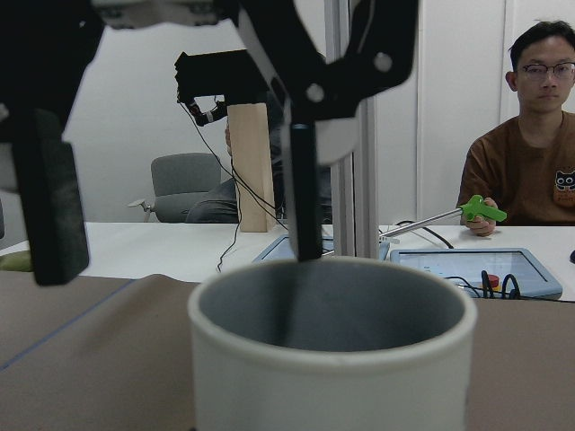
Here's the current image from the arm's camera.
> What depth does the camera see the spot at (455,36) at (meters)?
2.178 meters
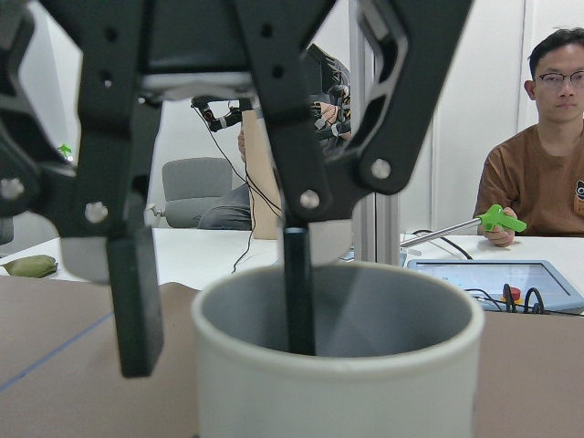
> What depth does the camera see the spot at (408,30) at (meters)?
0.103 meters
